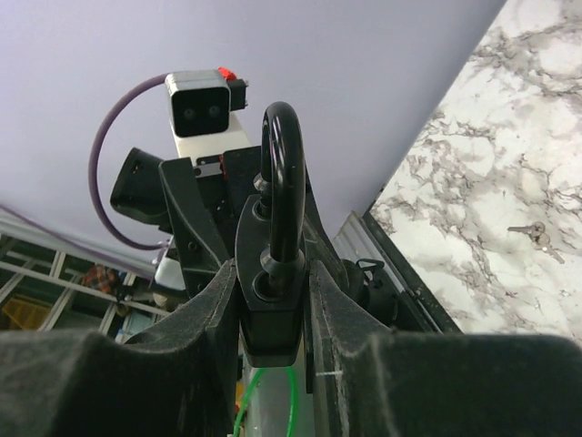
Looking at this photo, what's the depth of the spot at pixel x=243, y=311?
Close to 0.12 meters.
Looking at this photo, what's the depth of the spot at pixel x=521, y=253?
Close to 0.41 meters.
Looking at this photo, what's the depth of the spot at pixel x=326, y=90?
Close to 0.68 meters.
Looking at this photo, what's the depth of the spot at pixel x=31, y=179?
Close to 0.66 meters.
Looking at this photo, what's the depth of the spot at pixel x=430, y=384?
Close to 0.03 meters.
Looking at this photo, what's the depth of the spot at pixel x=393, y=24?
Close to 0.64 meters.
